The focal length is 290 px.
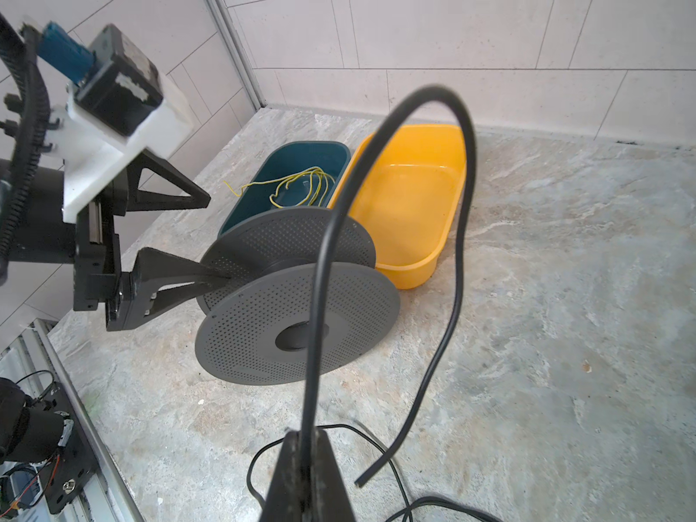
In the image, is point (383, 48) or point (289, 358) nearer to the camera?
point (289, 358)

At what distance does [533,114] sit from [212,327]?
0.554 m

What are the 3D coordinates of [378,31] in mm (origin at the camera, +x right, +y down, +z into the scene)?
(46, -367, 544)

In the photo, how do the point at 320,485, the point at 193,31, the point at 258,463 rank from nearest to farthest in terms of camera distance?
the point at 320,485 < the point at 258,463 < the point at 193,31

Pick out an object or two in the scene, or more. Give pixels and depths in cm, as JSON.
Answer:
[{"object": "grey spool", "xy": [293, 299], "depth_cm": 23.5}]

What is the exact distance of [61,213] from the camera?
0.152m

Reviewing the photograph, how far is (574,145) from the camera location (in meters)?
0.475

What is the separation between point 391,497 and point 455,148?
42.6cm

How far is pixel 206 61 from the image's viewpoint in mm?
694

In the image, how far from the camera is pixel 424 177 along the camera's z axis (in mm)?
498

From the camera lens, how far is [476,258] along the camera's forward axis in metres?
0.407

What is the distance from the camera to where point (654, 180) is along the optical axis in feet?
1.372

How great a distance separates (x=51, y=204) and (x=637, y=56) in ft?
1.988

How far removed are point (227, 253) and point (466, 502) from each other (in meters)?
0.303

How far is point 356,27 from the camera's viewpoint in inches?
21.99

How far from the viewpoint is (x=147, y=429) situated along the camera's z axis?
1.189 ft

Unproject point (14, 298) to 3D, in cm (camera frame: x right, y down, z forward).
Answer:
(-67.2, 6.7, 49.7)

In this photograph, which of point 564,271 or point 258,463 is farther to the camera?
point 564,271
